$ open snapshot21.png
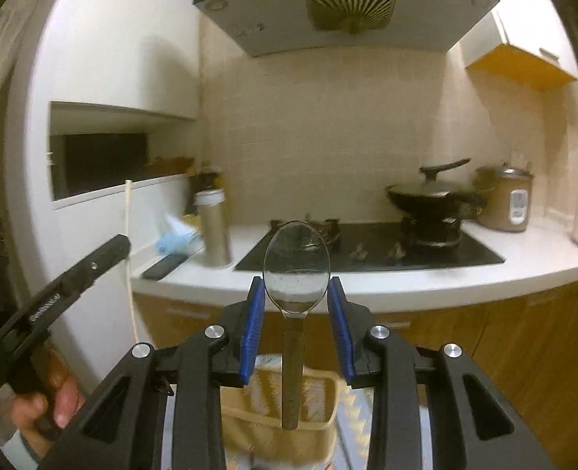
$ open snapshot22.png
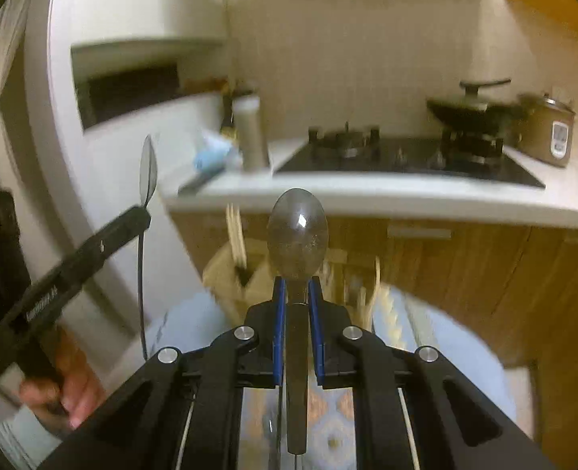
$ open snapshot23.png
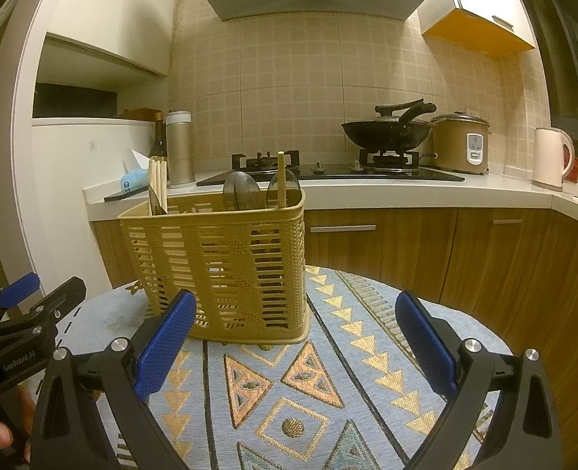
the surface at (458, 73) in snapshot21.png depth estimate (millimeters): 714
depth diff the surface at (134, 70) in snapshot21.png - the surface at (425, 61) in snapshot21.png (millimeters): -181
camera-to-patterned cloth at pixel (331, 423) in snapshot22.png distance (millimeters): 230
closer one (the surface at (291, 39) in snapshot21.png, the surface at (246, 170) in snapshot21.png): surface at (291, 39) in snapshot21.png
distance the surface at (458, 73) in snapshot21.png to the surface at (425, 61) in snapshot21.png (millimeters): 164
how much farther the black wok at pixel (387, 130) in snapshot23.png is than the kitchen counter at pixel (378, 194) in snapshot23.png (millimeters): 151
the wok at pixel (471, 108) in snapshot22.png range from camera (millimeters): 428
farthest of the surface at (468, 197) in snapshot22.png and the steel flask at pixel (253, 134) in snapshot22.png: steel flask at pixel (253, 134) in snapshot22.png
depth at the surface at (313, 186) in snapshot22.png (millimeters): 514
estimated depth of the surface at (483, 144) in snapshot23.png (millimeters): 696
